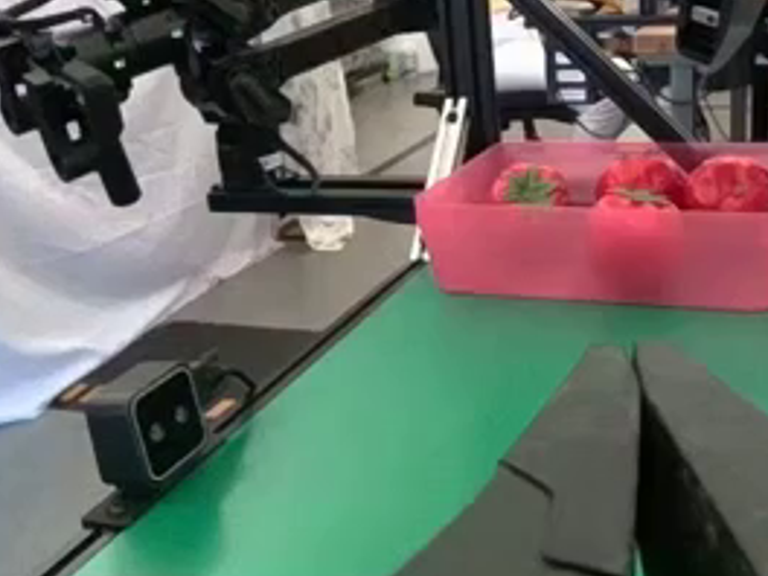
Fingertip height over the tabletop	19.1 cm
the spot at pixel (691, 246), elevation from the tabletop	4.3 cm
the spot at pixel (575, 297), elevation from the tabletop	0.0 cm
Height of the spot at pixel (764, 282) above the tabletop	2.1 cm
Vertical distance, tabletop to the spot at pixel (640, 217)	6.2 cm
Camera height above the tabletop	24.2 cm
